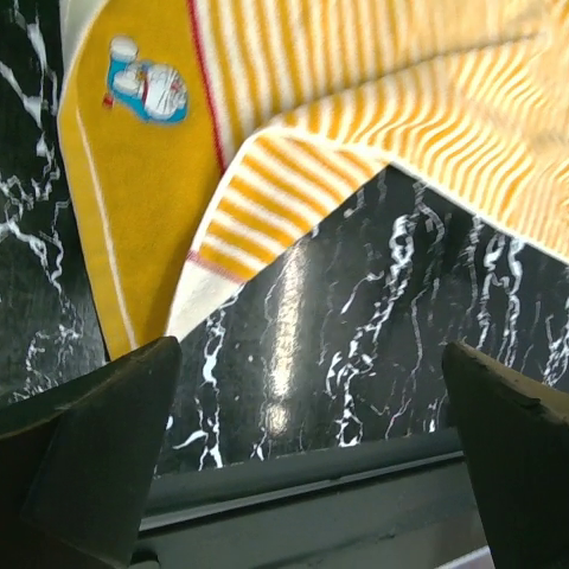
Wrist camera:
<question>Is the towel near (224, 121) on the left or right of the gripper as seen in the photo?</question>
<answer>I'm going with left.</answer>
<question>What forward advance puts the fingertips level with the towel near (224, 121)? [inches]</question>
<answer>That'd be 7.2 inches.</answer>
